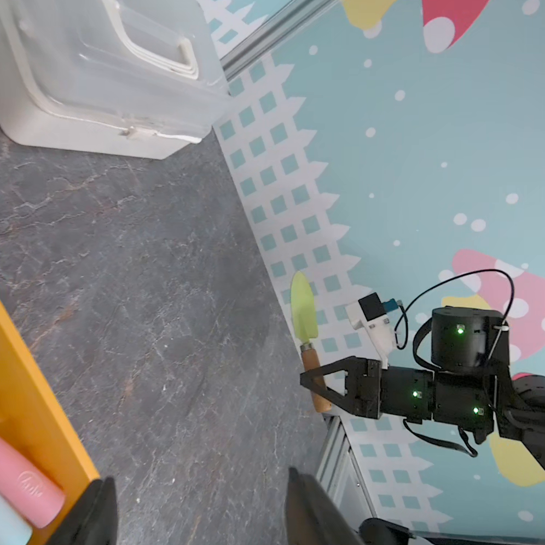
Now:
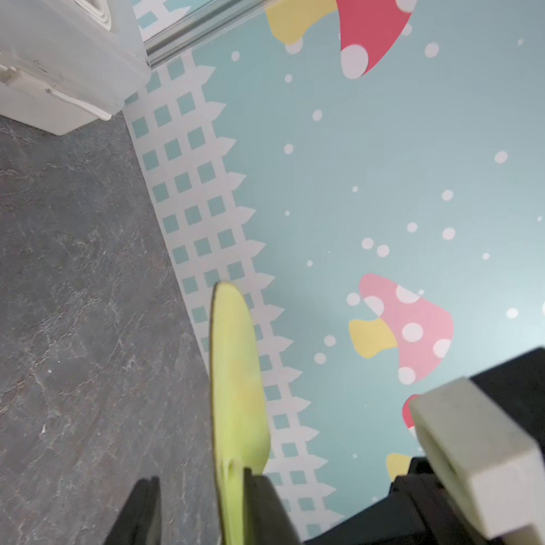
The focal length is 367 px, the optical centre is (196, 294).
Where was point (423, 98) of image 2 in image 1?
[521, 61]
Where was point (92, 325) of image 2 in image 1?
[194, 310]
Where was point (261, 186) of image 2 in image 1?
[344, 171]
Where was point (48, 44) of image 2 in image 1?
[154, 105]
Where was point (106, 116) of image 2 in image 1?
[198, 140]
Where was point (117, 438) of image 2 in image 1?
[217, 399]
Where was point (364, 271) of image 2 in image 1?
[457, 247]
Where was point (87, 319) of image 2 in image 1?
[190, 305]
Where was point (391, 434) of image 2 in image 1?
hidden
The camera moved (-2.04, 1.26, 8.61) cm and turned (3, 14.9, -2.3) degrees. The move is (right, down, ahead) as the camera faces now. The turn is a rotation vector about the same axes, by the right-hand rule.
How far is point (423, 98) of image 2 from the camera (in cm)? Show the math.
In image 1: (521, 61)
Lens distortion: small, but non-square pixels can throw off triangulation
Depth by eye ≈ 55.9 cm
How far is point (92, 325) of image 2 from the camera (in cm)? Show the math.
In image 1: (194, 310)
Lens distortion: small
Corrected for the turn = (194, 310) rotated by (-3, -14.9, 2.3) degrees = (95, 328)
Disparity in x = 95 - 92 = 3 px, too small to triangulate
Depth by eye ≈ 41.4 cm
